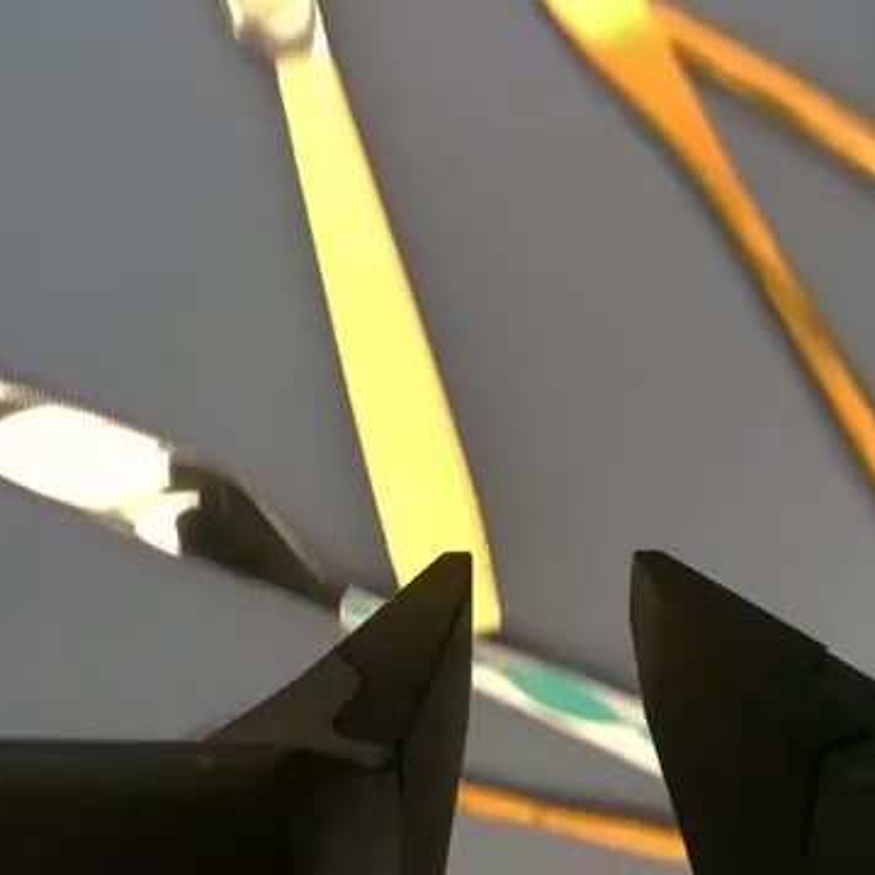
Q1. Measure how far the silver blade at (76,458) is from the gripper's fingertips.
1) 18 cm
2) 10 cm
A1. 2) 10 cm

